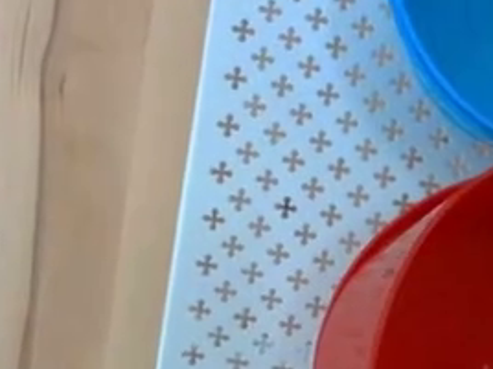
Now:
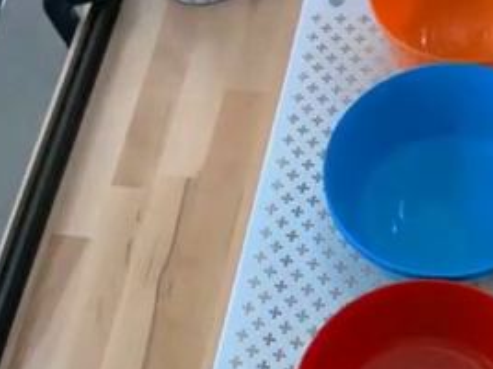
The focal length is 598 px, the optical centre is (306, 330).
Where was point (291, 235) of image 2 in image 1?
[289, 37]
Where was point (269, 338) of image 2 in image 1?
[260, 225]
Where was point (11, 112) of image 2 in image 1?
out of view
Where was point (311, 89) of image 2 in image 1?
out of view
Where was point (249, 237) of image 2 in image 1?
[213, 37]
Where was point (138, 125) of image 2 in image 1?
out of view
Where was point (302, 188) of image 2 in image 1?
out of view
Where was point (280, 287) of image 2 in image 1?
[274, 134]
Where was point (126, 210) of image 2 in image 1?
out of view
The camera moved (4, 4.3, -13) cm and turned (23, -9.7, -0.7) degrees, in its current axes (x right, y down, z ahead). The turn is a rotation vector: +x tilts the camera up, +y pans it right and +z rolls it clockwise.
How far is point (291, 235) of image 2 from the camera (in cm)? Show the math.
Same point in image 1: (289, 37)
Lens distortion: small
Without the rotation = (289, 37) rotated by (-23, 9.7, 0.7) degrees = (391, 297)
Parallax in x = 391 - 291 = 100 px
Pixels from centre = 391 - 306 = 85 px
Depth = (focal length * move right - pixels from centre * move ahead) / parallax = (598 * 4 - 85 * (-13)) / 100 = (2392 - (-1105)) / 100 = 3497 / 100 = 35.0 cm
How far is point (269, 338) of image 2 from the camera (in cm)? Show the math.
Same point in image 1: (260, 225)
Lens distortion: small
Without the rotation = (260, 225) rotated by (-23, 9.7, 0.7) degrees = (363, 469)
Parallax in y = 469 - 338 = 131 px
Pixels from centre = 469 - 330 = 139 px
Depth = (focal length * move down - pixels from centre * move ahead) / parallax = (598 * 4.3 - 139 * (-13)) / 131 = (2571.4 - (-1807)) / 131 = 4378.4 / 131 = 33.4 cm
